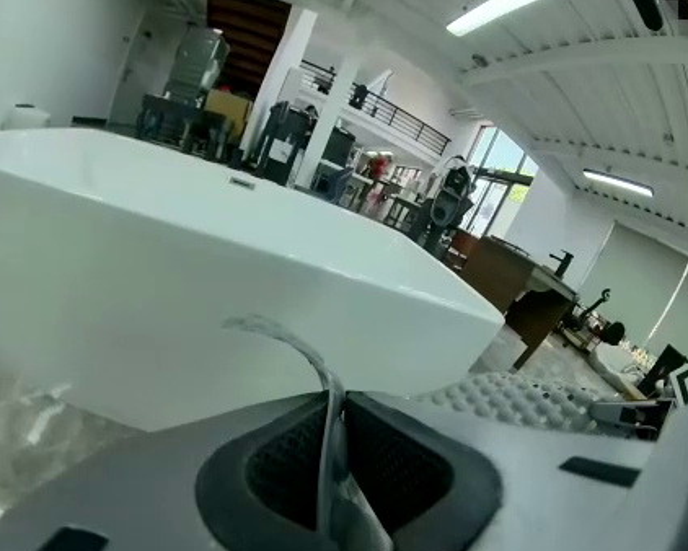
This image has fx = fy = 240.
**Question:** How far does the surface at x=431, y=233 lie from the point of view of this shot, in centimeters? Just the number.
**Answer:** 322.2

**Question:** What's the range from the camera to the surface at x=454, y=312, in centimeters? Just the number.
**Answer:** 43.1

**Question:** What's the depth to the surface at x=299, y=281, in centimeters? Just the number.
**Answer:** 33.5

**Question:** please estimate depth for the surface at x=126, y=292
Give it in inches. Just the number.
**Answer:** 11.2

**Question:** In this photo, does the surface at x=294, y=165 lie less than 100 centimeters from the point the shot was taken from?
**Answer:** no

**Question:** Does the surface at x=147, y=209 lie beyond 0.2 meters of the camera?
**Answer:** yes

